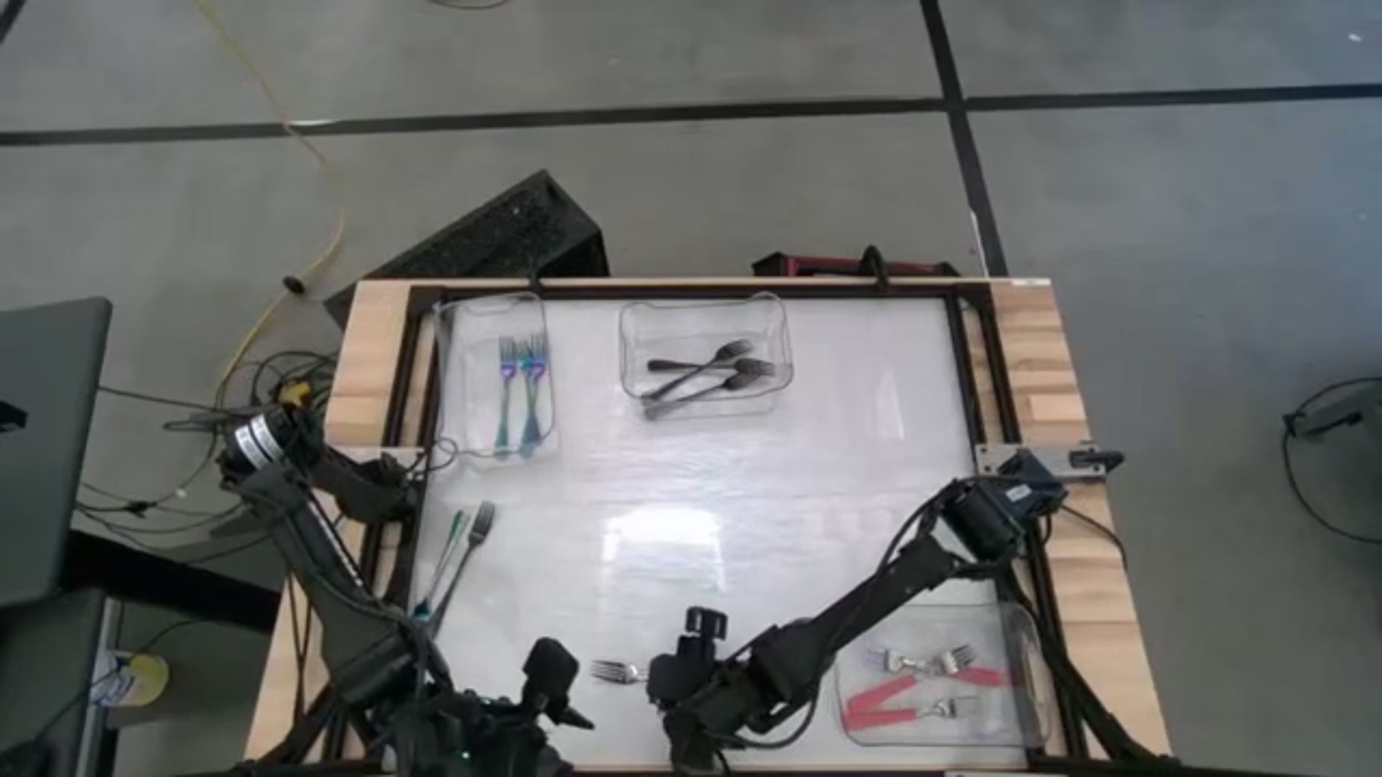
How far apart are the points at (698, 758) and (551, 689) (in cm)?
16.1
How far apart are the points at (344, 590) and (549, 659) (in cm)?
20.1
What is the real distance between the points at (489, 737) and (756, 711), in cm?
25.9
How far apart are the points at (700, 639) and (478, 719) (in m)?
0.31
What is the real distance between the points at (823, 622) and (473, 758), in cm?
34.6
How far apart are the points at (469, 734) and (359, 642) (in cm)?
13.0
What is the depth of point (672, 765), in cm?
76.8
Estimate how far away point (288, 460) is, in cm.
61.0
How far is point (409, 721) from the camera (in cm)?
56.5
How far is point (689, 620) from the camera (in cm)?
84.3
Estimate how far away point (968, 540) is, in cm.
69.9
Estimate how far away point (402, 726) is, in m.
0.56
